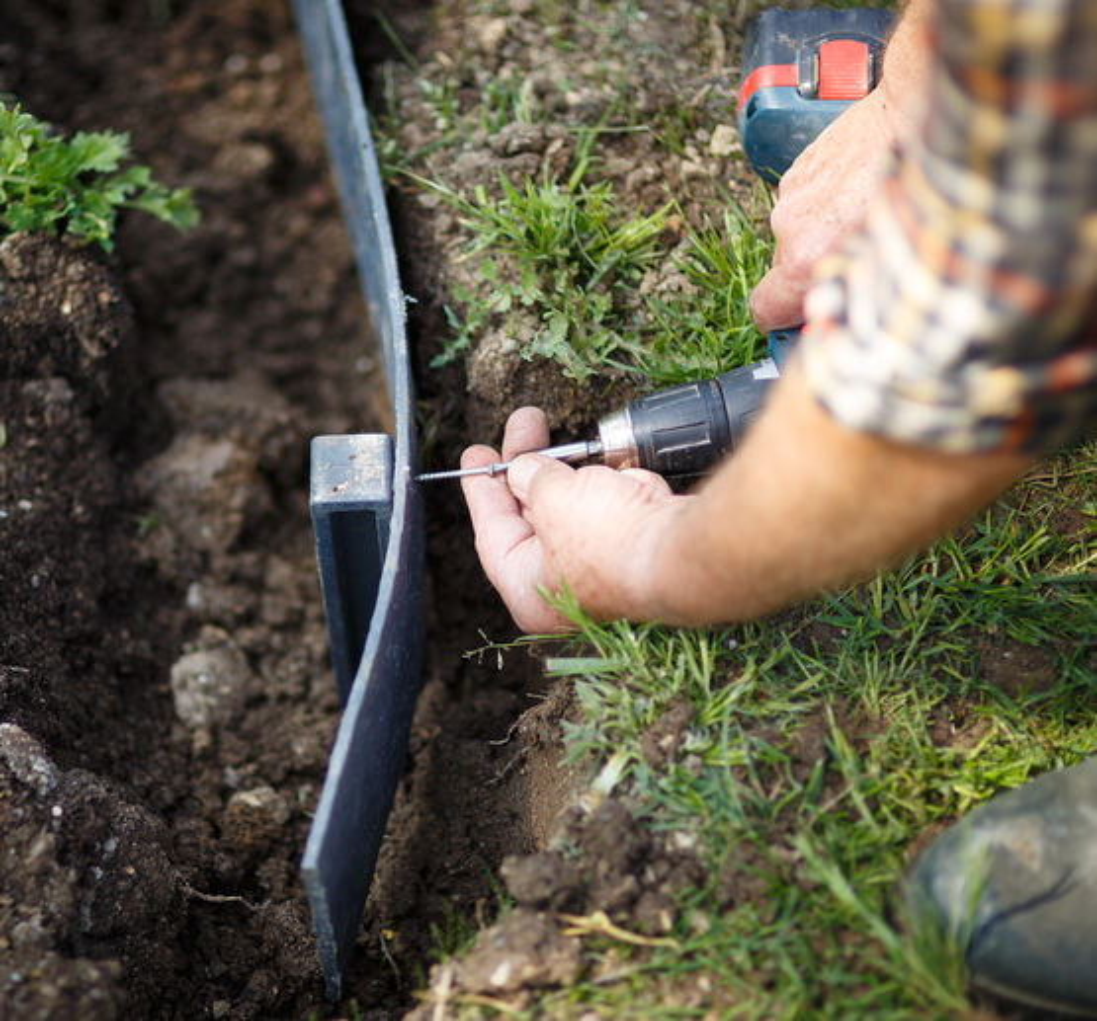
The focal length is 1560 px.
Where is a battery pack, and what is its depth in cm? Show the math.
Location: (805, 78)
Edge pixels: (746, 153), (858, 8)
Span in the image = √((858 − 746)² + (153 − 8)²) = 183 px
True span ≈ 9.8 cm
Depth = focal length × true span ÷ span in the image = 1560 × 9.8 ÷ 183 = 83.5 cm
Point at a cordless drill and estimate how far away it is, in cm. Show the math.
Location: (773, 139)
Edge pixels: (647, 467), (848, 8)
Span in the image = √((848 − 647)² + (467 − 8)²) = 501 px
True span ≈ 26.5 cm
Depth = focal length × true span ÷ span in the image = 1560 × 26.5 ÷ 501 = 82.5 cm
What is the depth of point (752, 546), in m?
0.608
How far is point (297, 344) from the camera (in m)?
1.055
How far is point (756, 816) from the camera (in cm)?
68.3
